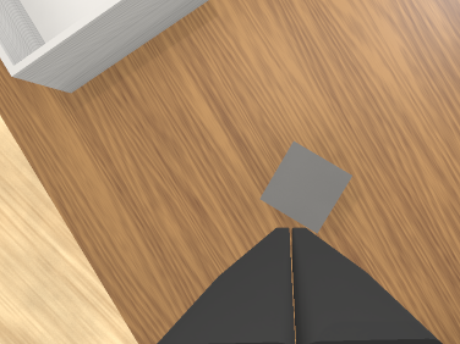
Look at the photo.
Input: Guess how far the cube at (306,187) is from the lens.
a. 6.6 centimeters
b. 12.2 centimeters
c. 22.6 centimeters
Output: c
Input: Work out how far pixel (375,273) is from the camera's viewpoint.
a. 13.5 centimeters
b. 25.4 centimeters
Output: b
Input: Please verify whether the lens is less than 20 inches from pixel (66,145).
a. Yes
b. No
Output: a
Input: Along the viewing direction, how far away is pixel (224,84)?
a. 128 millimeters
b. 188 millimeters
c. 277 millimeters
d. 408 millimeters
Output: c
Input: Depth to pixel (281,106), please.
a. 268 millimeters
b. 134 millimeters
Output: a
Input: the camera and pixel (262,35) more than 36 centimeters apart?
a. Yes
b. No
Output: b
